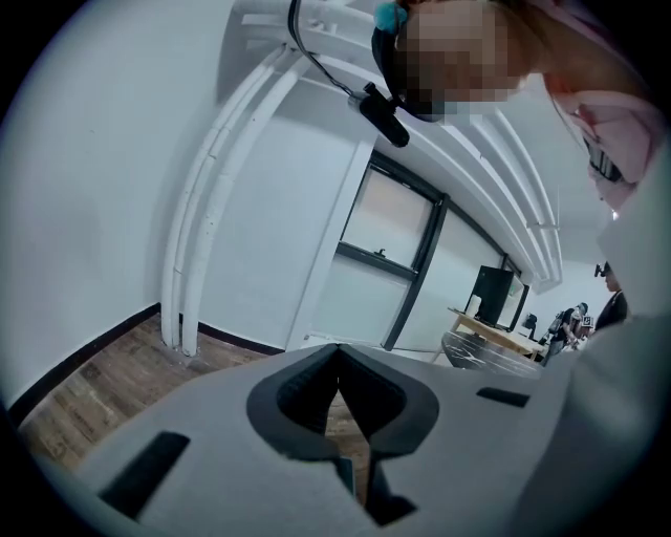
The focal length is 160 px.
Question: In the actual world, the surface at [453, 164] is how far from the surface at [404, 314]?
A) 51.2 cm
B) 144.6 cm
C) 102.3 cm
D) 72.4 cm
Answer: B

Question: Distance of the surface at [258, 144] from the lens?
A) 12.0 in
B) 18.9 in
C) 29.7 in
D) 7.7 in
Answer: C

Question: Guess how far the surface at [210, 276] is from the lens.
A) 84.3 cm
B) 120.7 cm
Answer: A

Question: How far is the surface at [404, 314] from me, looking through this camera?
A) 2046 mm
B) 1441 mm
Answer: B

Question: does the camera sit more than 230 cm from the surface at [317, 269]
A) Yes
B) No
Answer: B

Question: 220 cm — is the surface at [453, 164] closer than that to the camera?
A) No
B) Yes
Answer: B

